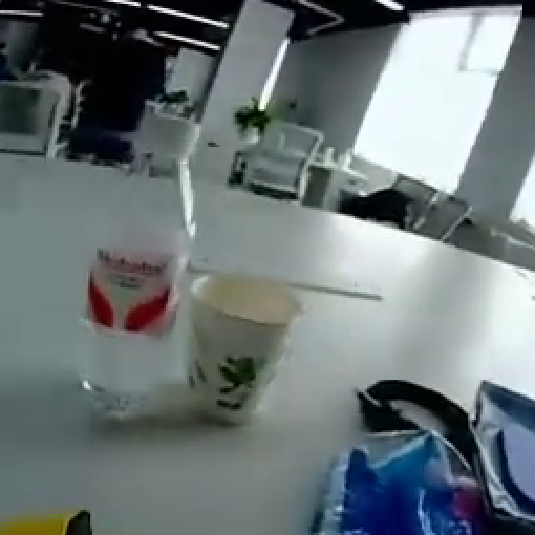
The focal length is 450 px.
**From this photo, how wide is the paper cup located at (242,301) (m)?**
about 0.056m

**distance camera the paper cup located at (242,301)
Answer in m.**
about 0.299m

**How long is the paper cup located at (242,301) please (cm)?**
about 9.6cm

